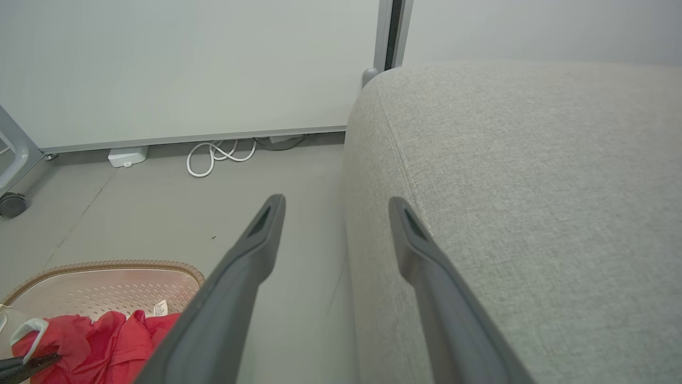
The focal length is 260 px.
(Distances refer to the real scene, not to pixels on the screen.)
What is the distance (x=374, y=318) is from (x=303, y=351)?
0.277 meters

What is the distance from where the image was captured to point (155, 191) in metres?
0.676

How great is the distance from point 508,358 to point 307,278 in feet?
1.616

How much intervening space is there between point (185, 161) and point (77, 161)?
0.346m

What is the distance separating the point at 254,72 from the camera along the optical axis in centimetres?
62.0

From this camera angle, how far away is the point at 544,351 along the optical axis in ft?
0.398

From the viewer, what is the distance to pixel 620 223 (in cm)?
15.6

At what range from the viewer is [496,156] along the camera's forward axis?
0.688 ft

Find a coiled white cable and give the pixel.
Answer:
(213, 157)

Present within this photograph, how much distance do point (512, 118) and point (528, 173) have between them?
3.06 inches

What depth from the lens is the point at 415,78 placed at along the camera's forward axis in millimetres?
339

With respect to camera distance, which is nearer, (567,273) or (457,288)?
(457,288)

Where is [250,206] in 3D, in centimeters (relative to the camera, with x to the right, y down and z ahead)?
(-22.0, 4.2, 64.2)

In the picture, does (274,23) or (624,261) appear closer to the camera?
(624,261)

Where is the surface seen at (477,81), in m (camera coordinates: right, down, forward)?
(0.167, -0.131, 0.309)

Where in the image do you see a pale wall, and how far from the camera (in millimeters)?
(186,64), 587 millimeters

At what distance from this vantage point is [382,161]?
0.265m

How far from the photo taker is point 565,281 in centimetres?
13.8

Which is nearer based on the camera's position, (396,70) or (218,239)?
(396,70)
